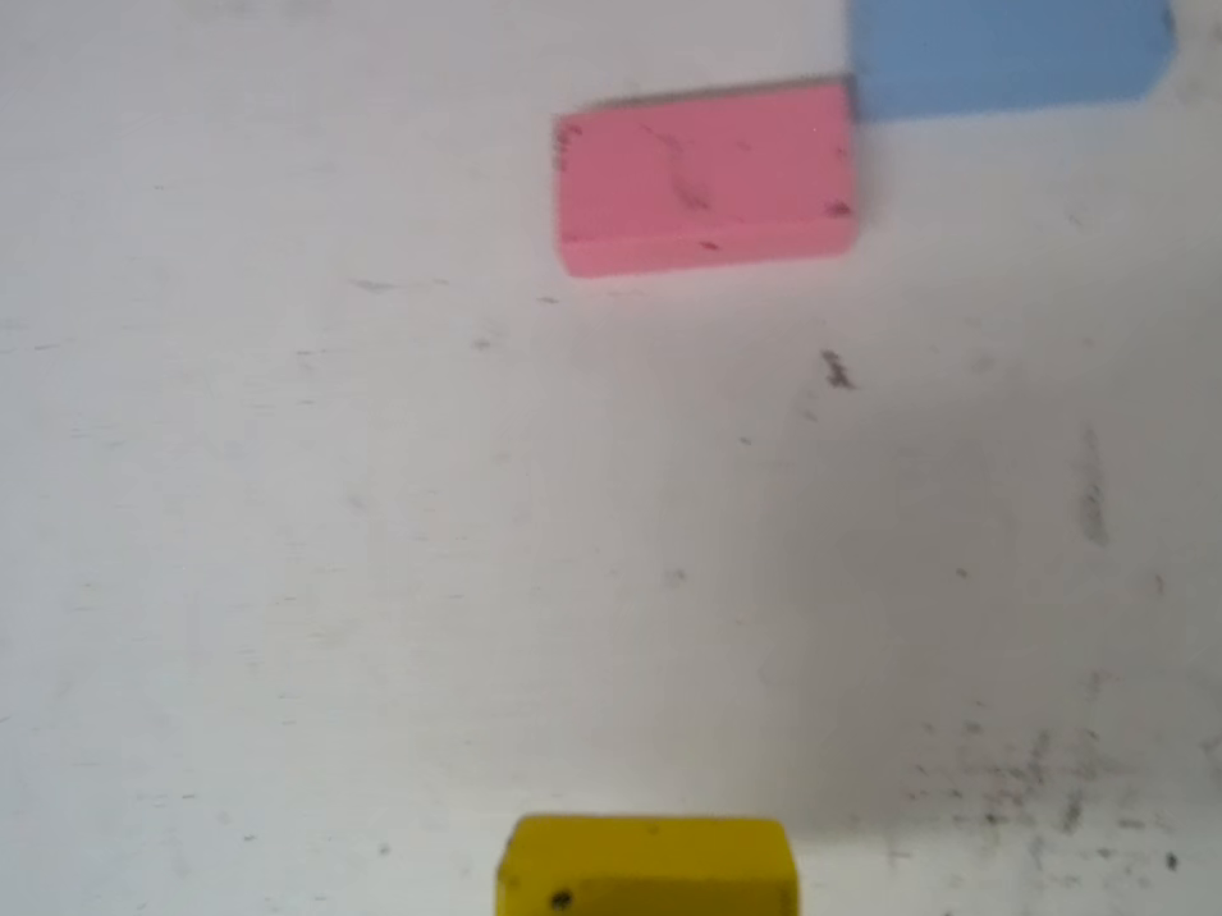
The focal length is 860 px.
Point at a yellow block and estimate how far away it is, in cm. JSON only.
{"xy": [649, 914], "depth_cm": 8.3}
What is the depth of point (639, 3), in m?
0.199
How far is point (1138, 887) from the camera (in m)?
0.159
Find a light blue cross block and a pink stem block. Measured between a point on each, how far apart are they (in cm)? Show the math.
Light blue cross block: at (999, 23), depth ≈ 17.2 cm
Pink stem block: at (709, 178), depth ≈ 17.4 cm
Offset in the image plane ≈ 6.4 cm
Depth offset = 17.4 - 17.2 = 0.2 cm
Total distance = √(offset in the image plane² + depth offset²) = √(6.4² + 0.2²) = 6.4 cm
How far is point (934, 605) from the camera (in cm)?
17.0
